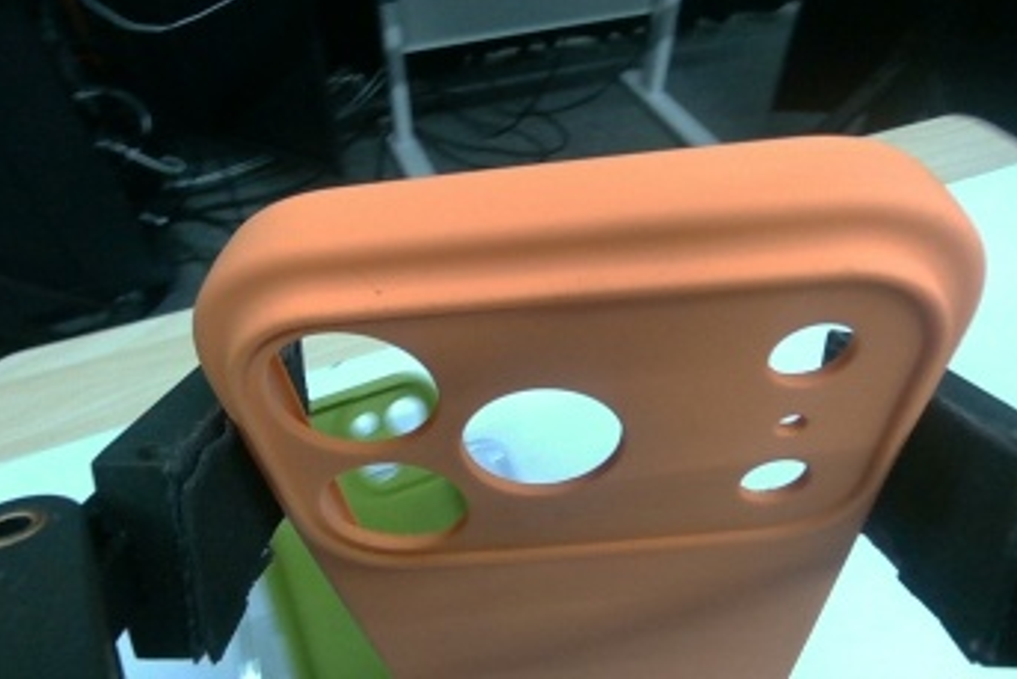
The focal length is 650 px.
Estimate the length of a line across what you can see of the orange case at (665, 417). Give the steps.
True span ~ 7.4 cm
Edge pixels: (255, 455), (928, 394)
Span in pixels = sqrt((928 - 255)**2 + (455 - 394)**2) = 676 px
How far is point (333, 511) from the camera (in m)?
0.083
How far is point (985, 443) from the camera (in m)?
0.068
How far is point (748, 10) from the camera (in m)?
2.207
